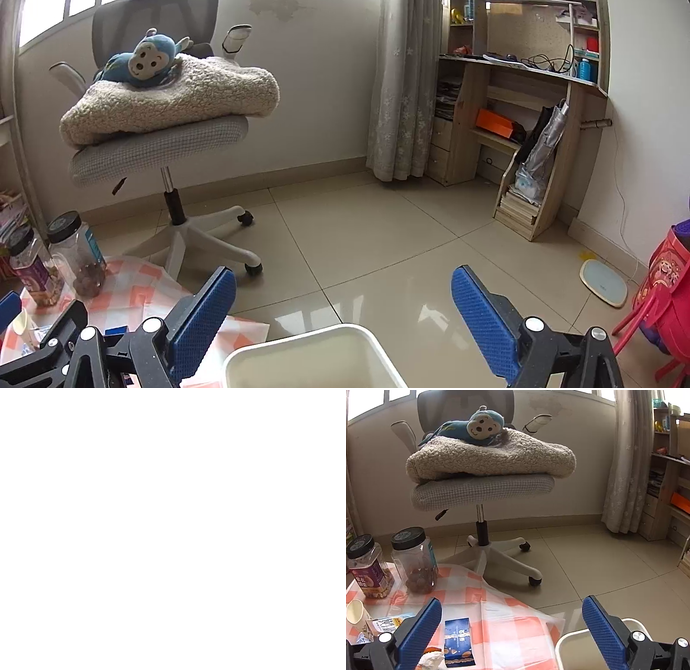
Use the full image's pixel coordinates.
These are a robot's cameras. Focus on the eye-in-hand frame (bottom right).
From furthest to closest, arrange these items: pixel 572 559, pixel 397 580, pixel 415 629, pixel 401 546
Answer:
1. pixel 572 559
2. pixel 397 580
3. pixel 401 546
4. pixel 415 629

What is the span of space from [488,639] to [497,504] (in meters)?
1.08

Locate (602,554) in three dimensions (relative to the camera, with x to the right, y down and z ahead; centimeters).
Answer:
(54.2, 14.8, 107.1)

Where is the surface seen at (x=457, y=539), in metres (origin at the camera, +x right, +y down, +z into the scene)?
(-0.446, 0.059, 1.278)

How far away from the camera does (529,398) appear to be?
1.03 meters

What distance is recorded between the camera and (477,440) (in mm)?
538

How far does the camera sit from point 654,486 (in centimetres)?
111.5

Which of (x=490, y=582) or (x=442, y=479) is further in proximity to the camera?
(x=490, y=582)

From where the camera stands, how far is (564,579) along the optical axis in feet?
2.85

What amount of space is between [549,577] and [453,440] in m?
0.74

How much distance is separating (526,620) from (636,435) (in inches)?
52.80

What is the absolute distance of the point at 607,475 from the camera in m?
1.36

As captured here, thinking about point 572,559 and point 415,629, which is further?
point 572,559

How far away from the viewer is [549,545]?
46.43 inches

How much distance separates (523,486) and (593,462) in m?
1.06

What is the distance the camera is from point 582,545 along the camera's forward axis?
1.18m

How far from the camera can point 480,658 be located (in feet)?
0.89
